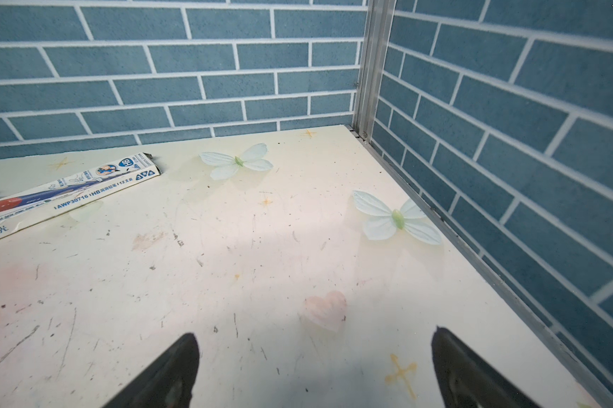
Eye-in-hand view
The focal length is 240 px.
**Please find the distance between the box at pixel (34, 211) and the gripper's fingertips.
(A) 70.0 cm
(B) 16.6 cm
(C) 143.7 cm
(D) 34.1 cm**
D

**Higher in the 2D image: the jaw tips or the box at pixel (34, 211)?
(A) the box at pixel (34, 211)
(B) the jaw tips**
A

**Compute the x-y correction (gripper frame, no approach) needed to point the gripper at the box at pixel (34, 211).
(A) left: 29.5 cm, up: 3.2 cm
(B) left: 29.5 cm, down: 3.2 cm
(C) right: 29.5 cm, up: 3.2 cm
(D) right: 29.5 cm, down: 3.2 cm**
B

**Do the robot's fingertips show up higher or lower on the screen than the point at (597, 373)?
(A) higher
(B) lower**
A

